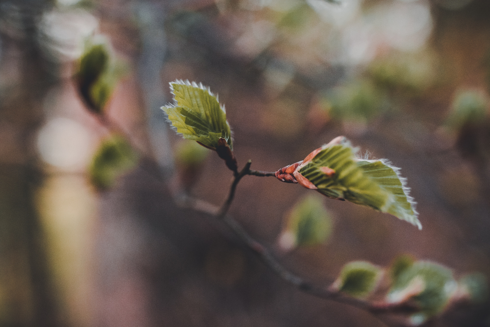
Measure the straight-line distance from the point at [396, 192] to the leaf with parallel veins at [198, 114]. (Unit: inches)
About 2.3 inches

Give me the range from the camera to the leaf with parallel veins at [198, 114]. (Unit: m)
About 0.091 meters

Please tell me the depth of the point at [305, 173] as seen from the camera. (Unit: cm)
About 8.6 centimeters

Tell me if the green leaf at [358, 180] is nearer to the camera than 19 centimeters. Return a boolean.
True

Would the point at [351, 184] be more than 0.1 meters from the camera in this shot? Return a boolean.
False

